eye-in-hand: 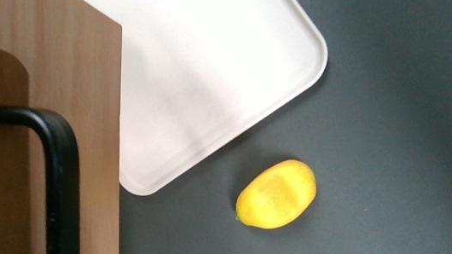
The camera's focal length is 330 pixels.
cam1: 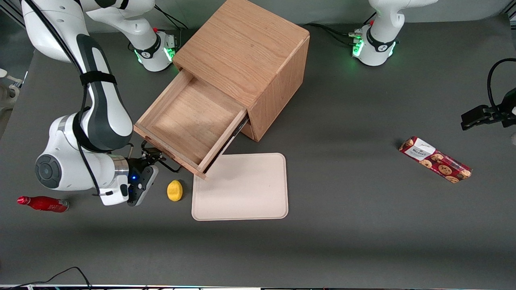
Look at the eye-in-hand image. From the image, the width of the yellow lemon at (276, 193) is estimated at 5 centimeters.
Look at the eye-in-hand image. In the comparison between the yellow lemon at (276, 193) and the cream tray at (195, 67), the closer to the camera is the yellow lemon.
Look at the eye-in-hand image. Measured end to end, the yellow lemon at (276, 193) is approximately 8 centimeters.
